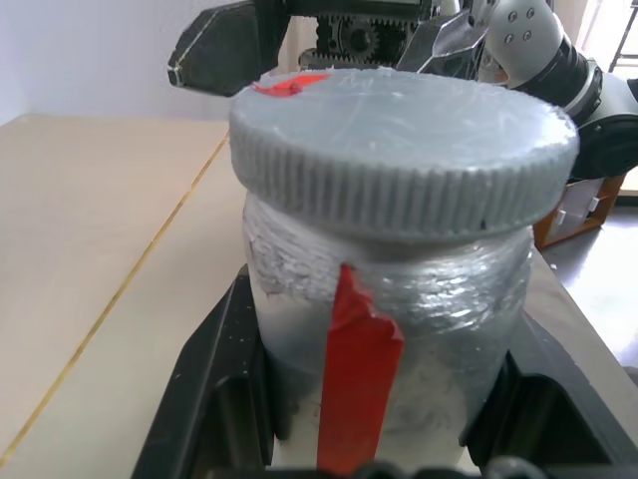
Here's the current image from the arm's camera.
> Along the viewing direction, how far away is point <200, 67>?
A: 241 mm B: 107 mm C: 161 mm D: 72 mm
B
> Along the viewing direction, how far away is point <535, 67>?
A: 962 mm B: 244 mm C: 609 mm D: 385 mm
B
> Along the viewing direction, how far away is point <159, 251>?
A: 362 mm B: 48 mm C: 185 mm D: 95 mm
A
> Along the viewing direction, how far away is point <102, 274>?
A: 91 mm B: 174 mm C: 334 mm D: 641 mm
C
